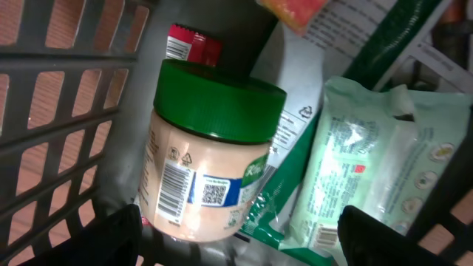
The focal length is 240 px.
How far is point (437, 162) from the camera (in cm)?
13.7
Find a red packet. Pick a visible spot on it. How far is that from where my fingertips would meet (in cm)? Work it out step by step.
Where the fingertips would meet: pixel (236, 218), depth ≈ 9.5 cm
Red packet: pixel (191, 46), depth ≈ 14.9 cm
Forward = object depth − fingertip depth = 14.9 − 9.5 = 5.4 cm
Right of the fingertips ≈ -2.9 cm
Down from the fingertips ≈ -8.7 cm
Straight-line distance = √(forward² + right² + down²) = √(5.4² + (-2.9)² + (-8.7)²) = 10.6 cm
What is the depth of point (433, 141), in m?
0.131
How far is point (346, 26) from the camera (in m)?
0.136
